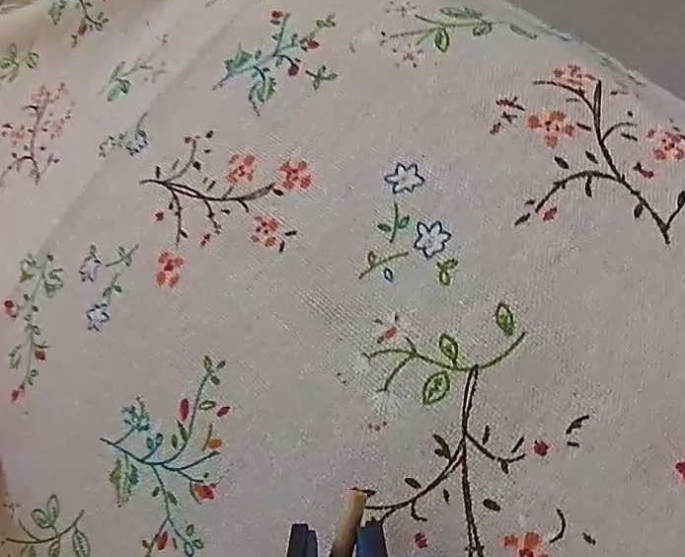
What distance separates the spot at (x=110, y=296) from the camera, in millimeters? About 183mm.
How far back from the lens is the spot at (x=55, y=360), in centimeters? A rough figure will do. That's 18cm.
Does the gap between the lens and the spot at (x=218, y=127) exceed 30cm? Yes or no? no
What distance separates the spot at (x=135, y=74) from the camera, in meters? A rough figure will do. About 0.22m from the camera.
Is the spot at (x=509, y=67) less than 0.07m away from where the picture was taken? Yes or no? no
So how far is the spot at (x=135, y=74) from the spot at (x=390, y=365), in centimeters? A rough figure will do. My estimate is 15cm.
